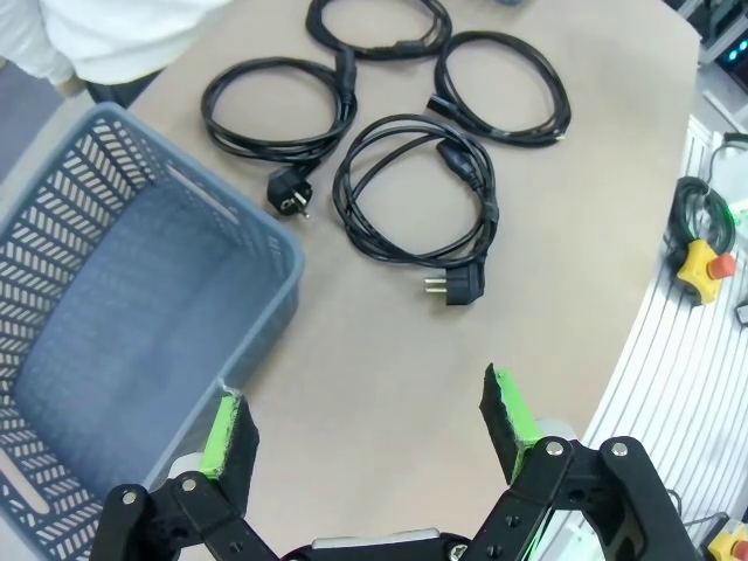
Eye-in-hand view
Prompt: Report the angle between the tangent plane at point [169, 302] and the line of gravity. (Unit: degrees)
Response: 89 degrees

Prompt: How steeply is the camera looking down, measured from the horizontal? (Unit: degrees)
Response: 76 degrees

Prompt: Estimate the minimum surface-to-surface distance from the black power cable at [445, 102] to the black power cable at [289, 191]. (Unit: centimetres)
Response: 7.5 cm

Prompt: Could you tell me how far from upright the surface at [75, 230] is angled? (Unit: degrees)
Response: 2 degrees

